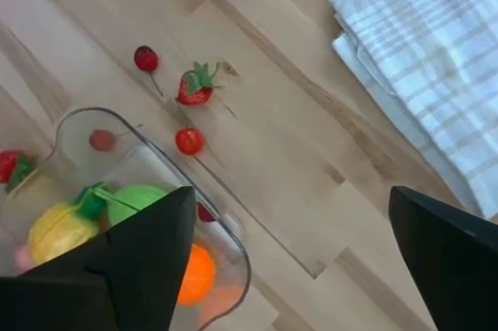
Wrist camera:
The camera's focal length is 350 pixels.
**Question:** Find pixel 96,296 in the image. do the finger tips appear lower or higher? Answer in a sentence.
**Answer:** In the image, the finger tips appear higher than pixel 96,296.

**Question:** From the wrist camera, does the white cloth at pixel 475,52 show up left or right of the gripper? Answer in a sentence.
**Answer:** From the hand's current position, the white cloth at pixel 475,52 is to the right.

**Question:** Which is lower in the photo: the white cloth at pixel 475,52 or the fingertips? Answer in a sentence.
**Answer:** The fingertips are lower in the photo.

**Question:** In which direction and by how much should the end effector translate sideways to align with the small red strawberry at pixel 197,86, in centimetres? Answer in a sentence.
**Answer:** The left/right gap between the gripper fingers and the small red strawberry at pixel 197,86 measures 7.5 centimetres left.

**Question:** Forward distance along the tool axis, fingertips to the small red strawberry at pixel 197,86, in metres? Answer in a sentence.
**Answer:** Only counting the approach direction, the small red strawberry at pixel 197,86 is forward of the fingertip plane by 0.209 metres.

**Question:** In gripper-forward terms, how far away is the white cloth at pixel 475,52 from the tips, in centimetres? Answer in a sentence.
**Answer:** The approach-axis offset between the TCP and the white cloth at pixel 475,52 is 22.3 centimetres.

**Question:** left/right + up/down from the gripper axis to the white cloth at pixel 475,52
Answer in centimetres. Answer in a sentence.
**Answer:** Aligning the claw with the white cloth at pixel 475,52 in the tool frame takes 17.5 centimetres right and 2.3 centimetres up.

